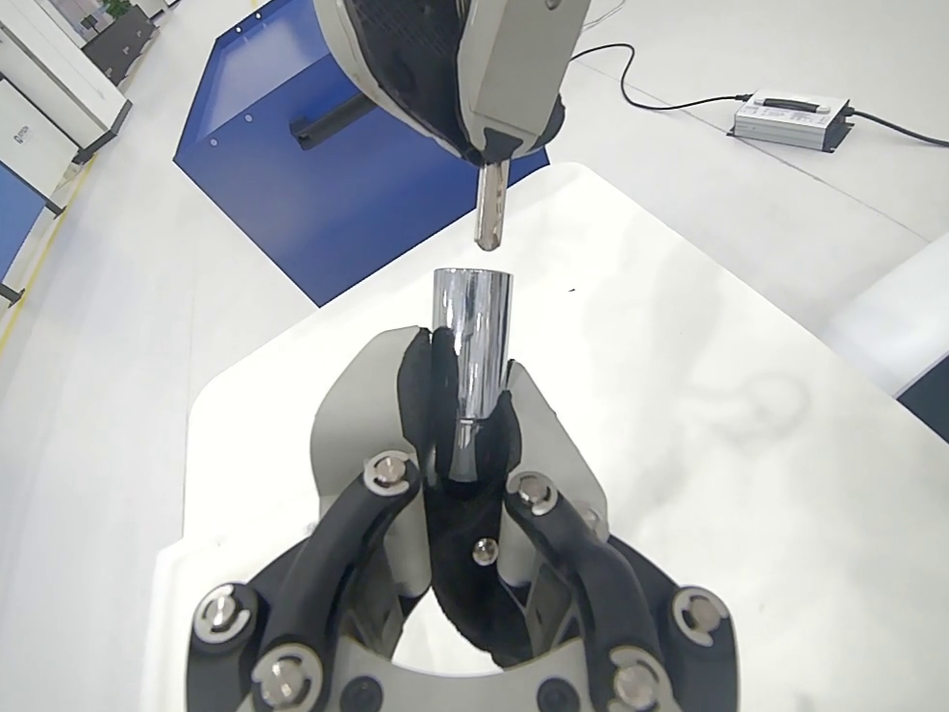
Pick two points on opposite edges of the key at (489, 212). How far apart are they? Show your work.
Real size ≈ 2.0 cm
Edge pixels: (486, 251), (494, 163)
Size in the image = √((494 − 486)² + (251 − 163)²) = 88 px
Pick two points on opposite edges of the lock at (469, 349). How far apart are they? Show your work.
Real size ≈ 3.9 cm
Edge pixels: (467, 422), (472, 268)
Size in the image = √((472 − 467)² + (422 − 268)²) = 154 px
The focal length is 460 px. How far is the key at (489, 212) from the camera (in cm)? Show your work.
Depth = focal length × real size ÷ size in the image = 460 × 2.0 ÷ 88 = 10.5 cm
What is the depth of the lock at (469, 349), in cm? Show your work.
Depth = focal length × real size ÷ size in the image = 460 × 3.9 ÷ 154 = 11.6 cm
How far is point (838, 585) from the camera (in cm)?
25.4
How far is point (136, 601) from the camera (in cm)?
127.9
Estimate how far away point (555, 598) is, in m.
0.08
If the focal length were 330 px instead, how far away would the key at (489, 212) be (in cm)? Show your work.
Depth = focal length × real size ÷ size in the image = 330 × 2.0 ÷ 88 = 7.5 cm
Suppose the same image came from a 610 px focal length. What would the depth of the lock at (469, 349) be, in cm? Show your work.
Depth = focal length × real size ÷ size in the image = 610 × 3.9 ÷ 154 = 15.4 cm
